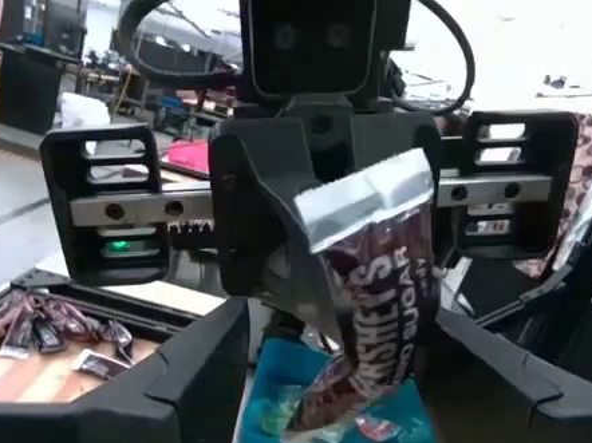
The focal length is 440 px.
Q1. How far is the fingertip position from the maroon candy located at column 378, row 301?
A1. 1.3 in

